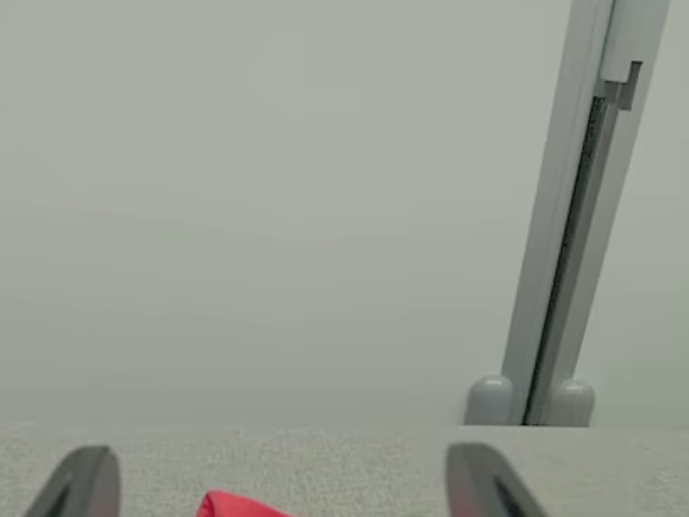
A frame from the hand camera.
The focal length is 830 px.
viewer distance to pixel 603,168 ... 68.6 cm
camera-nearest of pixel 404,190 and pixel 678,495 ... pixel 678,495
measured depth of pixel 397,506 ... 32.0 cm
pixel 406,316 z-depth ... 71.1 cm
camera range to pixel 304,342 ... 70.8 cm
